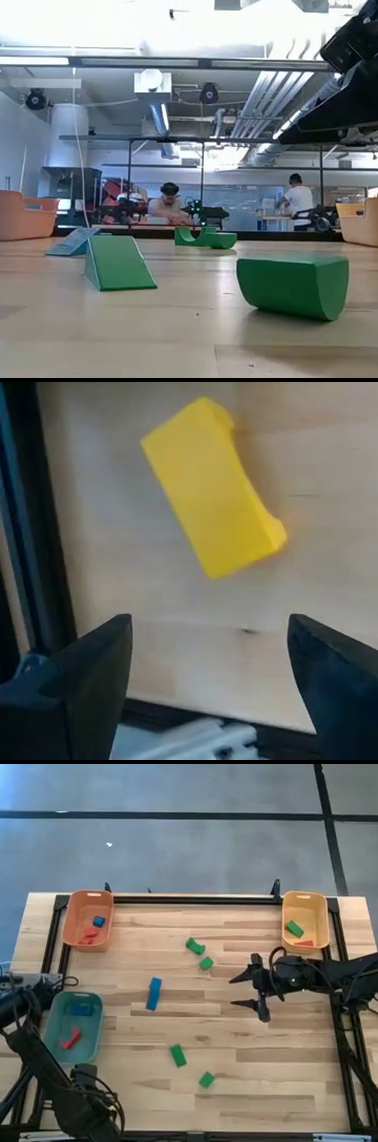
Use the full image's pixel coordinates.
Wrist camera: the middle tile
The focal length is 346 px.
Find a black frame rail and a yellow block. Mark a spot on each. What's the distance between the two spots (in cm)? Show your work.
Black frame rail: pixel (8, 536), depth ≈ 19.2 cm
Yellow block: pixel (211, 489), depth ≈ 13.1 cm
Offset across the image ≈ 10.9 cm
Depth offset = 19.2 - 13.1 = 6.1 cm
Total distance = sqrt(offset across the image^2 + depth offset^2) = sqrt(10.9^2 + 6.1^2) = 12.5 cm
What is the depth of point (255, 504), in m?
0.127
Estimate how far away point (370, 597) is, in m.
0.145
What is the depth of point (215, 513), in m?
0.133
